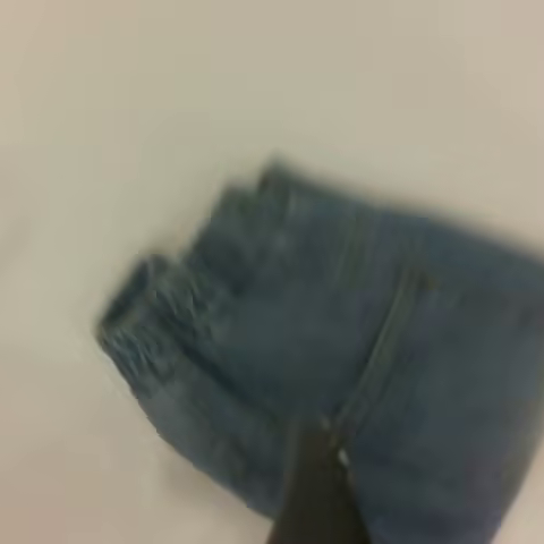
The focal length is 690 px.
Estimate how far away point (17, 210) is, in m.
0.464
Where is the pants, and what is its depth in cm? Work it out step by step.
Location: (359, 340)
Edges: (121, 290), (543, 432)
Size in the image = √((543 − 121)² + (432 − 290)²) = 445 px
Physical size ≈ 28.7 cm
Depth = focal length × physical size ÷ size in the image = 690 × 28.7 ÷ 445 = 44.5 cm
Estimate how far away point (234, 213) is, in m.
0.465
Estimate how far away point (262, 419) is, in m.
0.447
